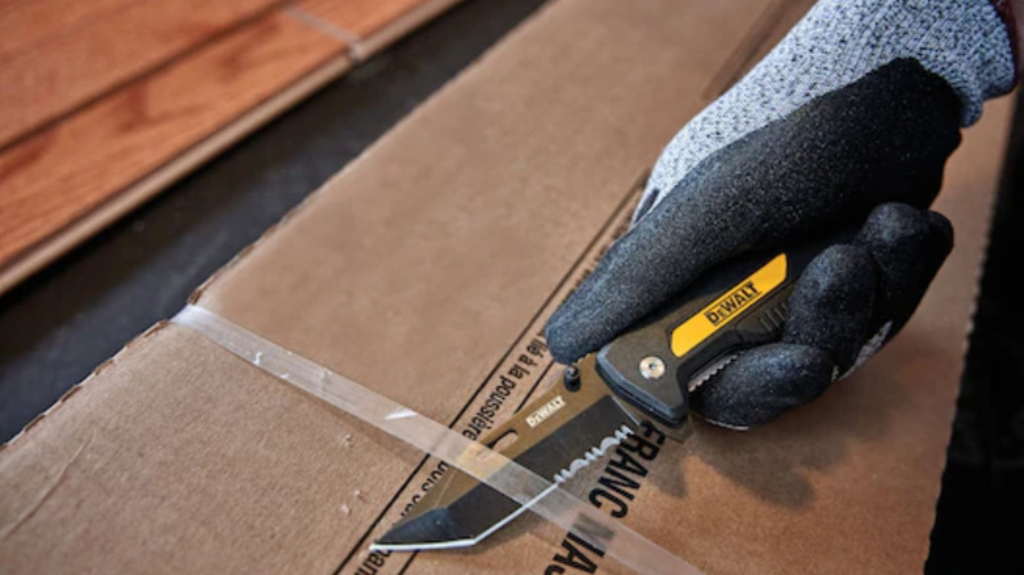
From the look of it, the knife handle at (704, 328) is 0.360 meters from the camera.
Going straight from the knife at (617, 395) to the knife handle at (704, 328) covers 0.036 meters.
From the camera's viewpoint, the closer of pixel (160, 462) and pixel (8, 261) is pixel (160, 462).
